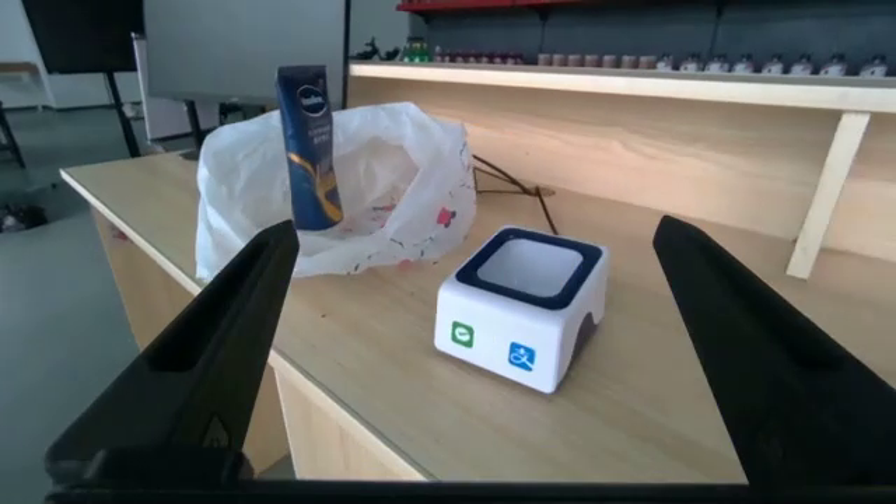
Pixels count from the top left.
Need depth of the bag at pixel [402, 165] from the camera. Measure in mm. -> 659 millimetres or so.
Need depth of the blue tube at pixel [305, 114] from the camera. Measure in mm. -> 468 millimetres or so.
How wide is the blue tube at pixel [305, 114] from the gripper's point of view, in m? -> About 0.052 metres.
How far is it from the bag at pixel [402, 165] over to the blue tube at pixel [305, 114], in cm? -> Approximately 20.8 centimetres.
